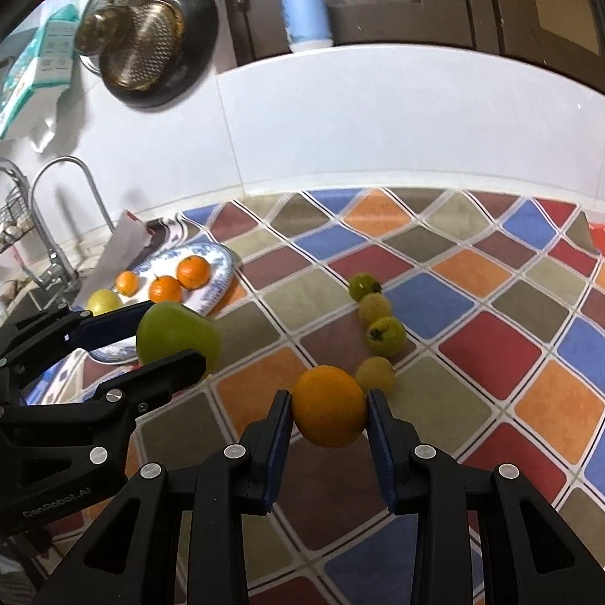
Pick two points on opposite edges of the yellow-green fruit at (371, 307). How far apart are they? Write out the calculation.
Physical size: about 2.5 cm
Endpoints: (359, 314), (388, 299)
Apparent size = sqrt((388 - 359)^2 + (314 - 299)^2) = 33 px
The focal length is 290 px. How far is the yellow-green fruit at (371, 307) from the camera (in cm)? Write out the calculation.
Depth = focal length * physical size / apparent size = 290 * 2.5 / 33 = 22.0 cm
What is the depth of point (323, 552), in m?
0.117
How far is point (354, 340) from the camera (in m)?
0.223
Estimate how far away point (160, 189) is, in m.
0.402
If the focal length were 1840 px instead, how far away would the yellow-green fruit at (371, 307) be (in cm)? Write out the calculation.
Depth = focal length * physical size / apparent size = 1840 * 2.5 / 33 = 139.4 cm
